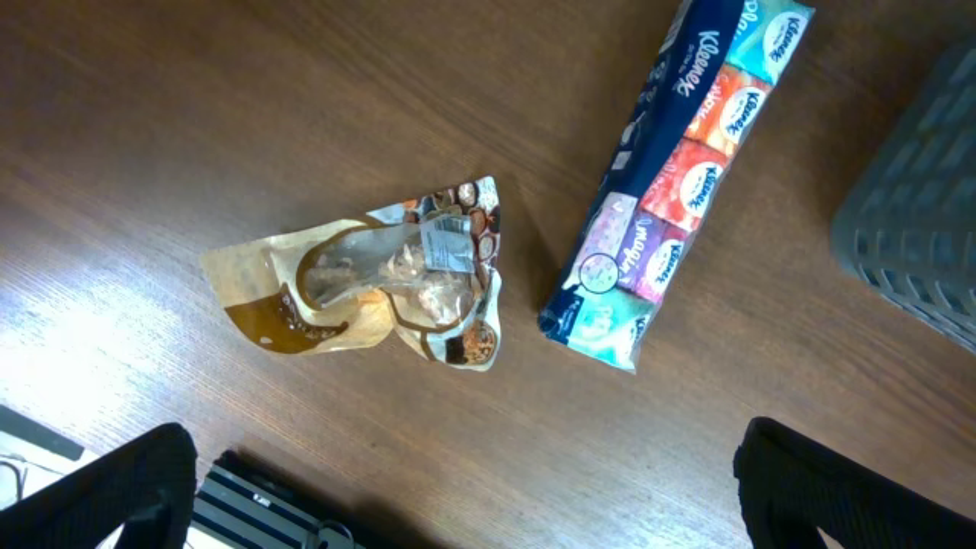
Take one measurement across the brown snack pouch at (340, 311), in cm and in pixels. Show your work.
Real size ≈ 17.7 cm
Opposite edges: (247, 337), (496, 270)
Apparent size = √((496 − 247)² + (337 − 270)²) = 258 px
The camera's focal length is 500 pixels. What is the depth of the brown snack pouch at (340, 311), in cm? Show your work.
Distance from the camera = focal length × real size / apparent size = 500 × 17.7 / 258 = 34.3 cm
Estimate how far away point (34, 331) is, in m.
0.40
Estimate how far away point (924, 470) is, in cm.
41.1
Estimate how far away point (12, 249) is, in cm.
39.5
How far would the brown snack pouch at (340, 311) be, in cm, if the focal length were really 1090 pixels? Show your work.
Distance from the camera = focal length × real size / apparent size = 1090 × 17.7 / 258 = 74.8 cm
